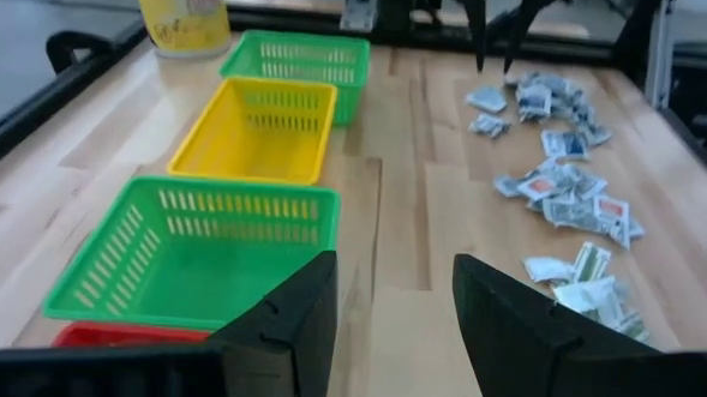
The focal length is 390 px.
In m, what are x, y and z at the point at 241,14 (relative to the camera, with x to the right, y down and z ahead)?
(-0.176, -0.291, 0.619)

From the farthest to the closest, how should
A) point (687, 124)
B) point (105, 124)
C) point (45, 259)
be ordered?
point (687, 124)
point (105, 124)
point (45, 259)

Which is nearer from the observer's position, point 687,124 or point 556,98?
point 556,98

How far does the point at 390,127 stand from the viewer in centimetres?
44.5

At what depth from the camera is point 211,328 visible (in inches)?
8.01

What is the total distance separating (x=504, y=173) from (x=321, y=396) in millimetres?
360

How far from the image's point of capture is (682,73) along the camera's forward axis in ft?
1.891

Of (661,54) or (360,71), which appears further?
(661,54)

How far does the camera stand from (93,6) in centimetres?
286.7

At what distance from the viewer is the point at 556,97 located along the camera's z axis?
488 mm

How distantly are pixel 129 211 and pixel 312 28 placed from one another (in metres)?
0.435

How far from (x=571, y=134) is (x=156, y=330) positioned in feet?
1.484

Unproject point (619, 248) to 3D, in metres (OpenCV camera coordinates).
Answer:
(0.233, 0.044, 0.330)

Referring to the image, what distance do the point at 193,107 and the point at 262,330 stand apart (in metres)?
0.445

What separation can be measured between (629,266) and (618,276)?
0.70 inches

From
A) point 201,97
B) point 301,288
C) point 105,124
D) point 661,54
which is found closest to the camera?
point 301,288

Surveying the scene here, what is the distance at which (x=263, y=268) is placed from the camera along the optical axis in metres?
0.297

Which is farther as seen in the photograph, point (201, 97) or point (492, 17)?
point (492, 17)

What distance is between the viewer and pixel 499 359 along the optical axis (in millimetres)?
77

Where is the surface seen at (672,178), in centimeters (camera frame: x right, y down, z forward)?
(34.4, -2.2, 40.4)

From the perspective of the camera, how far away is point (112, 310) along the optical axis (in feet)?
0.824

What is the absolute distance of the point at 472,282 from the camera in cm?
8.9

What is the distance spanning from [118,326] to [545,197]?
342 mm
